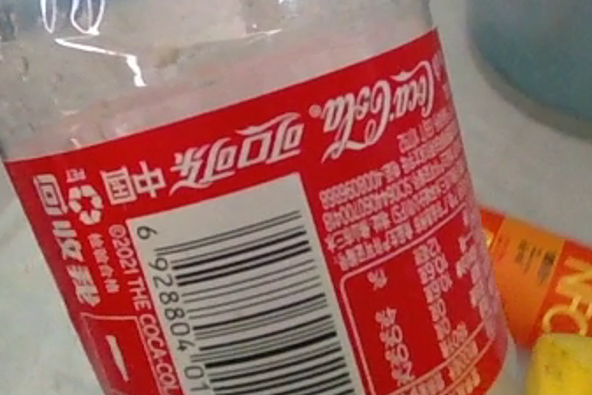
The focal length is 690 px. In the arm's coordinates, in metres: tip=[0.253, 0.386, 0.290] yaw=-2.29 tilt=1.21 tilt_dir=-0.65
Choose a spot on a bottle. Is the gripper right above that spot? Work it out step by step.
Bottle: at (202, 55)
Where the gripper would land: (231, 375)
Error right in the image ~ 0.005 m (measured in the arm's xy plane; from this camera angle, the point appears left of the landing spot)
Error up in the image ~ 0.017 m
Image right, in the arm's axes = (cos(yaw), sin(yaw)) = (cos(-2.29), sin(-2.29)) = (-0.659, -0.752)
Image up, in the arm's axes = (-sin(yaw), cos(yaw)) = (0.752, -0.659)
Move = error right * image right + error up * image up = 0.005 * (-0.659, -0.752) + 0.017 * (0.752, -0.659) = (0.009, -0.015) m
Goal = tip + move = (0.253, 0.386) + (0.009, -0.015) = (0.262, 0.371) m
Length of the move = sqrt(0.009**2 + (-0.015)**2) = 0.017 m
Lined up (within 0.02 m)? 0.017 < 0.02, so yes
